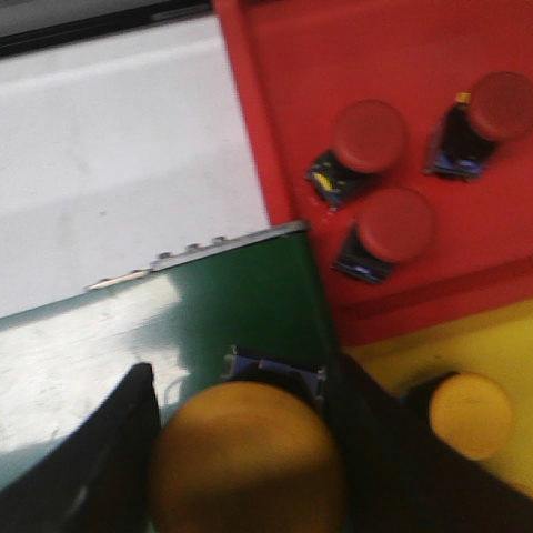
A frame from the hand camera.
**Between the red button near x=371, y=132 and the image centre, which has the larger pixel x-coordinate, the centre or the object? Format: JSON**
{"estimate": "the object"}

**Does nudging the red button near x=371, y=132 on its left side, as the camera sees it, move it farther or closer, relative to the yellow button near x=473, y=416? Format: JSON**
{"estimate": "closer"}

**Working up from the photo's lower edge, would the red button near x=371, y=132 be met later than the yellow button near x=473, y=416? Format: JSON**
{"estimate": "yes"}

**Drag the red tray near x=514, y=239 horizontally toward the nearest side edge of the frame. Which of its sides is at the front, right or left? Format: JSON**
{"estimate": "right"}

